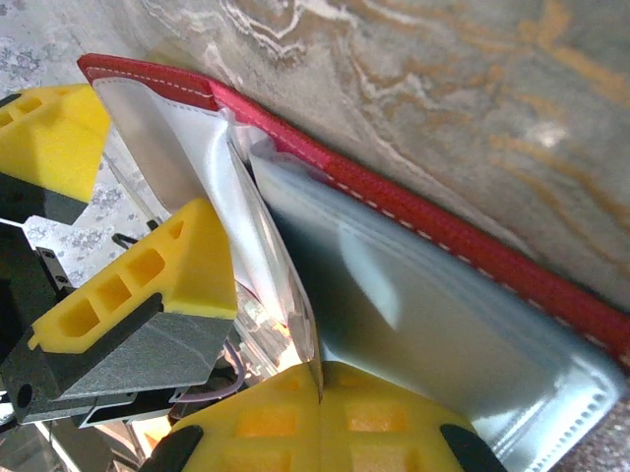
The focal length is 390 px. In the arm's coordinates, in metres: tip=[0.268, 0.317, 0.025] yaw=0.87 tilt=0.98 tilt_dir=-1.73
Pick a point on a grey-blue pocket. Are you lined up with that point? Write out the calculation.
Grey-blue pocket: at (423, 315)
Going straight down, the gripper lands at: (342, 364)
Gap right in the picture ≈ 0.013 m
Gap up in the picture ≈ 0.041 m
Picture right, in the arm's axes = (cos(yaw), sin(yaw)) = (cos(0.87), sin(0.87)) = (0.645, 0.764)
Picture up, in the arm's axes = (-sin(yaw), cos(yaw)) = (-0.764, 0.645)
Move = gap right × picture right + gap up × picture up = 0.013 × (0.645, 0.764) + 0.041 × (-0.764, 0.645) = (-0.023, 0.036) m
New position = tip + move = (0.268, 0.317) + (-0.023, 0.036) = (0.245, 0.353) m
Distance to move = √((-0.023)² + 0.036²) = 0.043 m
Lined up (within 0.02 m)? 0.043 ≥ 0.02, so no
